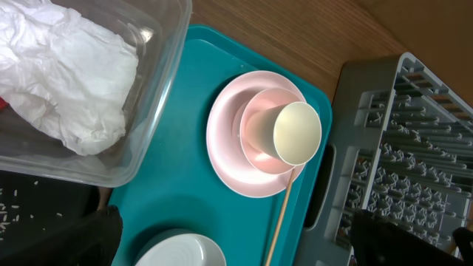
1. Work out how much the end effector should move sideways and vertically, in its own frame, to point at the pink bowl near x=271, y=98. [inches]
1.9 inches right; 1.2 inches down
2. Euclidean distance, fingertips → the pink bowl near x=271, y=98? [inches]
Around 10.1 inches
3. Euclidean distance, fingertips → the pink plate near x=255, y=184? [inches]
Around 10.8 inches
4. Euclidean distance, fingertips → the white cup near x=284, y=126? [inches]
Around 7.8 inches
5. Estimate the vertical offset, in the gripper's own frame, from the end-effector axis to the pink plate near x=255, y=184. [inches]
6.2 inches down
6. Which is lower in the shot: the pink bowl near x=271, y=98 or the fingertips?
The fingertips
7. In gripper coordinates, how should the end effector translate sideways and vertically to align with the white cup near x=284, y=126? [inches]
2.2 inches right; 1.7 inches down
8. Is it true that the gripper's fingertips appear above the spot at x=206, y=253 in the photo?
Yes
